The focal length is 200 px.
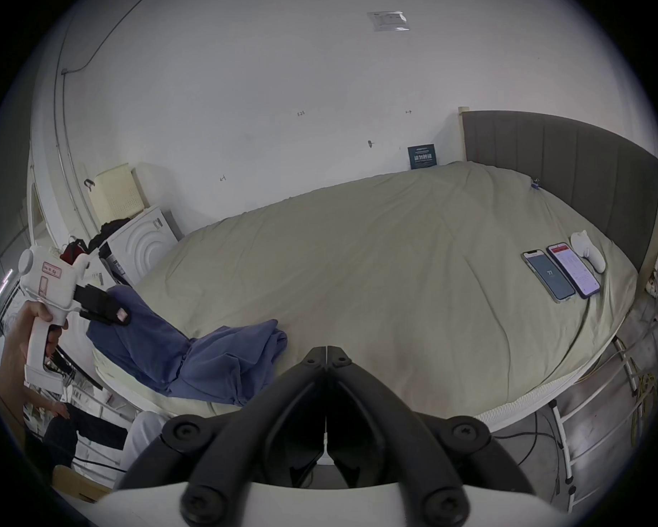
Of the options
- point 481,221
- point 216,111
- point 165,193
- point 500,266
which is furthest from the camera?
point 165,193

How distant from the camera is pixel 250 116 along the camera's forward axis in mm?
961

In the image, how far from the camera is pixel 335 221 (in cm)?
65.8

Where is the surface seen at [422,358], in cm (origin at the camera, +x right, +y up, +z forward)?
(12.9, -13.1, 24.3)

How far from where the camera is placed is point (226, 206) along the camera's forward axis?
1304mm

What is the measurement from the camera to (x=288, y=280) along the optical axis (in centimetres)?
46.4

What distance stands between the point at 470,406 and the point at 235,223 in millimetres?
1192

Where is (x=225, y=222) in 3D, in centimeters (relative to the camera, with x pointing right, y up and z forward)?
(-65.0, 25.5, 115.5)

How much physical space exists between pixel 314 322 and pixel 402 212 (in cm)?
43.0

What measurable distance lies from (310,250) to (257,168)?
92.2 centimetres

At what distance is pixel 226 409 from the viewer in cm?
23.2

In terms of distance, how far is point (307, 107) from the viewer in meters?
0.937

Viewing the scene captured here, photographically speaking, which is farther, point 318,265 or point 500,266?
point 318,265

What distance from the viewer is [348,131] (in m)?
1.011

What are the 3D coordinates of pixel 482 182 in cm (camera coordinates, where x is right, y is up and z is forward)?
(59.0, 31.0, 59.5)

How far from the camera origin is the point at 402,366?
0.800 feet

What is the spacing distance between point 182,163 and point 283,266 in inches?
52.73

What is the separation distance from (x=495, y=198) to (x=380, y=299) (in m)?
0.528

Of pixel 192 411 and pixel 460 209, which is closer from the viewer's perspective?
pixel 192 411

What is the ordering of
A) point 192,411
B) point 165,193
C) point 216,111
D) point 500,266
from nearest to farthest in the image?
point 192,411, point 500,266, point 216,111, point 165,193

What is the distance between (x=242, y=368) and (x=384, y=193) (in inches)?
29.87

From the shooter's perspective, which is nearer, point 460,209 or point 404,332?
point 404,332

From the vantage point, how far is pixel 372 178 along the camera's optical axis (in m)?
1.030
